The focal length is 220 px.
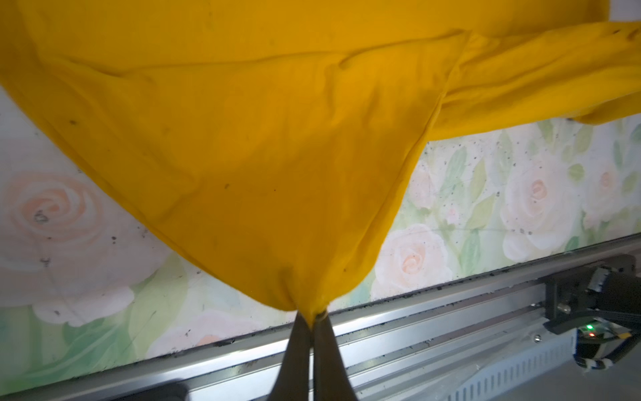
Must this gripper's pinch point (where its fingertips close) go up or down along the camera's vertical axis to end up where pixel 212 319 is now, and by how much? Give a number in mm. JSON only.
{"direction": "down", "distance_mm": 35}

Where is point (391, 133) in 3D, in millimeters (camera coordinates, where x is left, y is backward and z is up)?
(-66, -187, 47)

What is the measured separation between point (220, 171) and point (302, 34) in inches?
4.51

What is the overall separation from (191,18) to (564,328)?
0.497m

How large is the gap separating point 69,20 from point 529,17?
39.5 cm

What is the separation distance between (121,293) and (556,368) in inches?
19.54

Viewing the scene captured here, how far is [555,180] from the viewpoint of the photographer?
285mm

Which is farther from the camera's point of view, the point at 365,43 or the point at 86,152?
the point at 365,43

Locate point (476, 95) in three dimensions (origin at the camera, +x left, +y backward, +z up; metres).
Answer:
(-0.151, -0.207, 0.084)

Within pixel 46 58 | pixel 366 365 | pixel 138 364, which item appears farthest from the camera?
pixel 366 365

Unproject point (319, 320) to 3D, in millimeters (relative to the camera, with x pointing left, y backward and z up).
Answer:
(-3, -83, -44)

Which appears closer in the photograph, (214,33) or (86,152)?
(86,152)

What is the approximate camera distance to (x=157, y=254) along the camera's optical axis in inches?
5.97

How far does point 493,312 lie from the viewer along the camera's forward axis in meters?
0.261

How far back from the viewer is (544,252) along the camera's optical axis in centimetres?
28.4

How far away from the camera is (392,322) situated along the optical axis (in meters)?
0.218

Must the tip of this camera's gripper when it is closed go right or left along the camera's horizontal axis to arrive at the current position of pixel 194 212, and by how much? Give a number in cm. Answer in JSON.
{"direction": "left", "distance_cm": 7.7}

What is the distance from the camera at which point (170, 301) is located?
0.508 ft

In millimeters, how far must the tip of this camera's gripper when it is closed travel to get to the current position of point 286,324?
105

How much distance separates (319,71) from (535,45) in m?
0.213

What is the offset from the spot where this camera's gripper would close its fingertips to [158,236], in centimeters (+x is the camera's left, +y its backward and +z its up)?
(9.7, -5.0, 2.5)

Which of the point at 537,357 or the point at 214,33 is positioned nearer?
the point at 214,33

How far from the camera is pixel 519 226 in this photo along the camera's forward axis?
0.877ft

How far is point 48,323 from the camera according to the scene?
0.136 meters

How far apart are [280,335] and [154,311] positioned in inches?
3.61

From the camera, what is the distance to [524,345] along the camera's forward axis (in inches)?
10.82

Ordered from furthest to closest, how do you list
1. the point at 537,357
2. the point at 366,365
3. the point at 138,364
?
the point at 537,357 > the point at 366,365 > the point at 138,364
